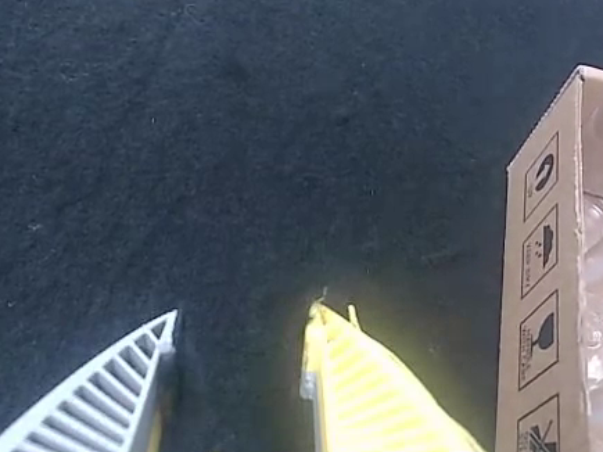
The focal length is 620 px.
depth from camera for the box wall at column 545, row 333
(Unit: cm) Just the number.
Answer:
16.0
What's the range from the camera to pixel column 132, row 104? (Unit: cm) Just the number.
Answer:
22.9
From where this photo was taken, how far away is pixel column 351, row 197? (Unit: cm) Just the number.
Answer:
21.2
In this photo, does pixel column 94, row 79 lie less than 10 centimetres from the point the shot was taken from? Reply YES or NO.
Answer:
NO
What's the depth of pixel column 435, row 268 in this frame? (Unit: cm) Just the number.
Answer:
19.8
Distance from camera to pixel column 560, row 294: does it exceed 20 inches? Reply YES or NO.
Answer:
NO
